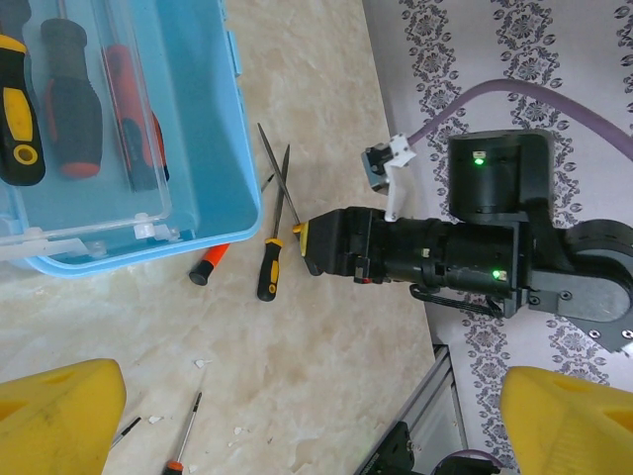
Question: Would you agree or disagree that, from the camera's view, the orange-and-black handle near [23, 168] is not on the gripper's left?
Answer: disagree

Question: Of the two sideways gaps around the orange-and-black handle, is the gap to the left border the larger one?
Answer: no

